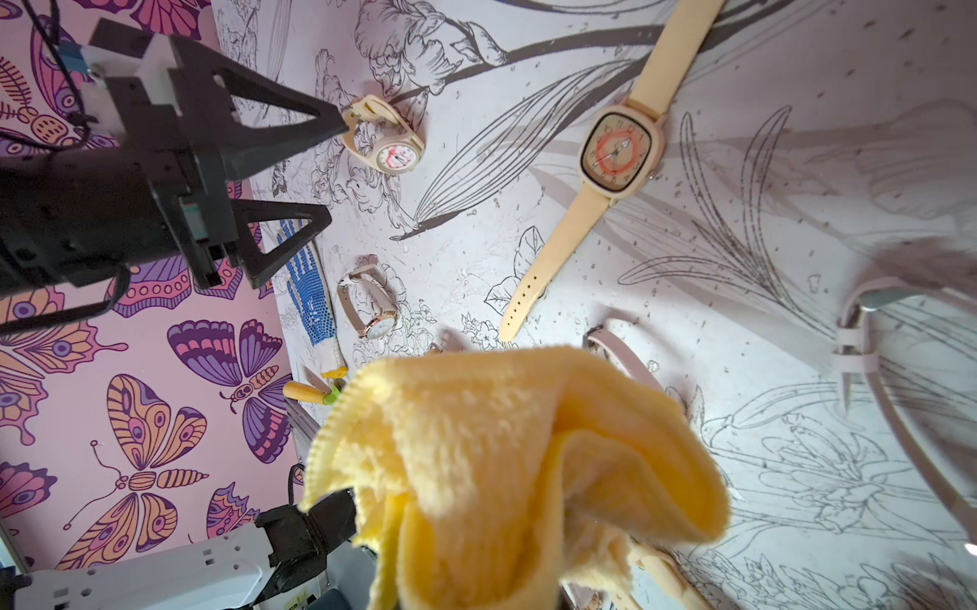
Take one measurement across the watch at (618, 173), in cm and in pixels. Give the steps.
Physical size ≈ 3.3 cm
Opposite edges: (579, 154), (643, 185)
Apparent size = √((643 − 579)² + (185 − 154)²) = 71 px
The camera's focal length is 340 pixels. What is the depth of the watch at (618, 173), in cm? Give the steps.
Depth = focal length × physical size / apparent size = 340 × 3.3 / 71 = 15.8 cm
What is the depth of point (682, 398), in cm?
16.5
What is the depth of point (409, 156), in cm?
25.6
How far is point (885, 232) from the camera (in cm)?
11.0
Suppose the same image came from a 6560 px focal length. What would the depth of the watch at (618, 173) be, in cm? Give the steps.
Depth = focal length × physical size / apparent size = 6560 × 3.3 / 71 = 304.9 cm
